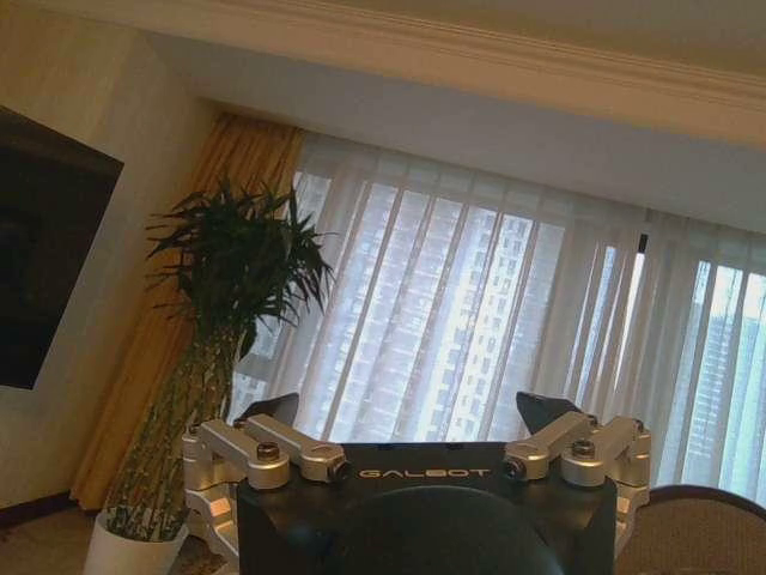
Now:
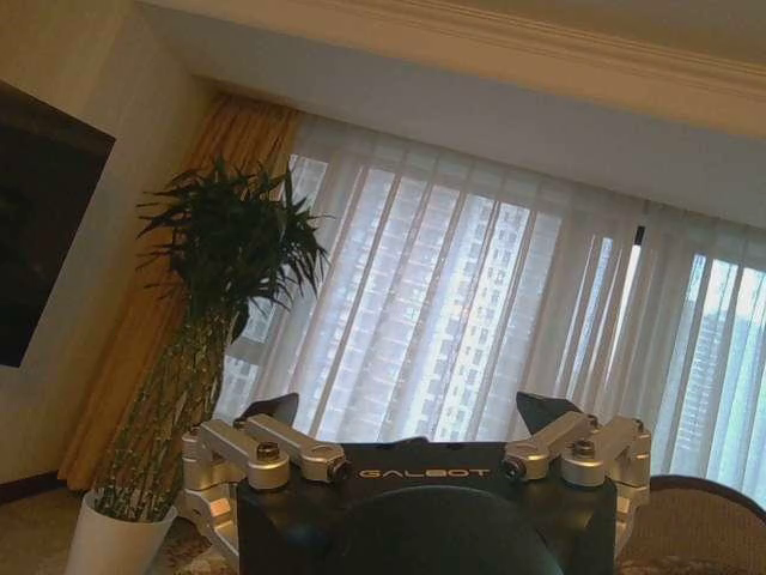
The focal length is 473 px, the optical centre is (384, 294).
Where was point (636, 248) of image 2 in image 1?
[639, 256]
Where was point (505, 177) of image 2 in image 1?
[507, 189]
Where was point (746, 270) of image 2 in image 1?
[751, 275]
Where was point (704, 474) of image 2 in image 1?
[716, 484]
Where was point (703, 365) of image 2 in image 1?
[712, 369]
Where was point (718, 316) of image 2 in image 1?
[726, 319]
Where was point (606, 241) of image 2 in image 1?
[609, 250]
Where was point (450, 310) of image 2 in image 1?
[457, 320]
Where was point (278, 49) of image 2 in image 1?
[280, 71]
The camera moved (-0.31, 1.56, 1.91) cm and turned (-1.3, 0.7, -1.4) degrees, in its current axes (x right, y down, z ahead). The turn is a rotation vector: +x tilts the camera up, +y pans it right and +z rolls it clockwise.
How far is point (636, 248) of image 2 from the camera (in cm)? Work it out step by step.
In image 1: (639, 256)
Lens distortion: small
Corrected for the turn = (639, 256) rotated by (1.3, -0.7, 1.4) degrees = (633, 252)
Parallax in y = 252 - 248 = 4 px, too small to triangulate
Estimated depth: about 249.9 cm
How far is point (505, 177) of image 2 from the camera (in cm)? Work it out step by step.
In image 1: (507, 189)
Lens distortion: small
Corrected for the turn = (507, 189) rotated by (1.3, -0.7, 1.4) degrees = (504, 181)
Parallax in y = 181 - 177 = 4 px, too small to triangulate
Estimated depth: about 260.2 cm
